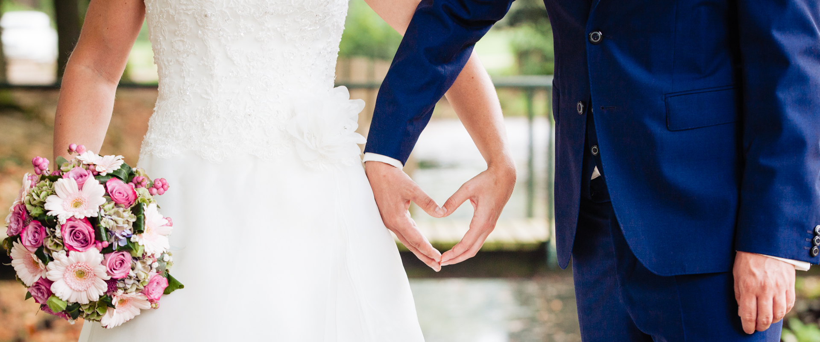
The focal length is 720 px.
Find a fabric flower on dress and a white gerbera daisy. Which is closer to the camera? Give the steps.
Fabric flower on dress: at (327, 129), depth ≈ 128.5 cm
White gerbera daisy: at (78, 276), depth ≈ 110.4 cm
Depths: 110.4 < 128.5
Closer: white gerbera daisy
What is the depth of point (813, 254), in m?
1.121
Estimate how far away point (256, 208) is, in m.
1.246
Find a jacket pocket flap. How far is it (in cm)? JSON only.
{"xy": [702, 107], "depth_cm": 118.7}
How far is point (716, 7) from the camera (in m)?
1.185
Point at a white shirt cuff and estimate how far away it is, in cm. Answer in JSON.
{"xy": [794, 262], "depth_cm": 112.0}
